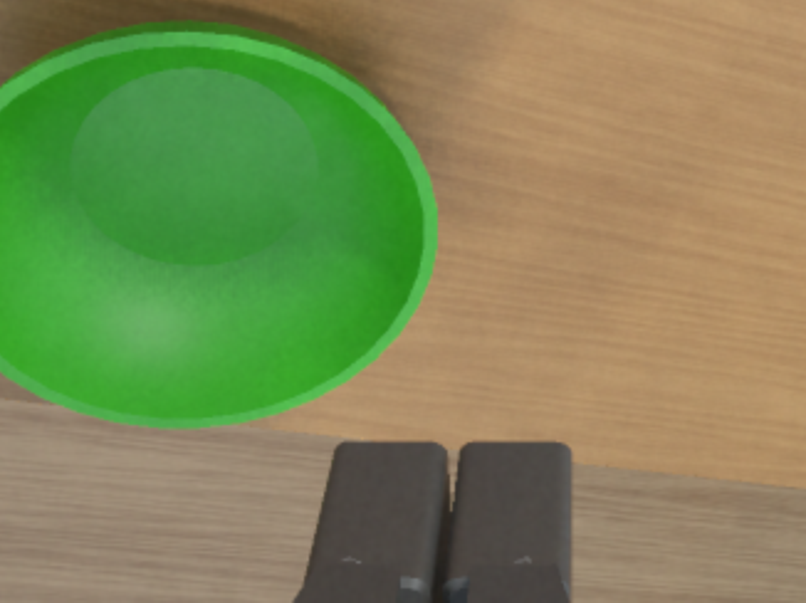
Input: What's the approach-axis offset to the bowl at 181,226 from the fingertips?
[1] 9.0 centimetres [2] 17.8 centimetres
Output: 2
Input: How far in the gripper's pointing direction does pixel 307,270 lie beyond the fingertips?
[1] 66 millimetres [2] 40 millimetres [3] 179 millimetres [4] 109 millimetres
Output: 3
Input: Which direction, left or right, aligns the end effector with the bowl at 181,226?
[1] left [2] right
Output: 1
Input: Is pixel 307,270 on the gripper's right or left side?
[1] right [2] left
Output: 2
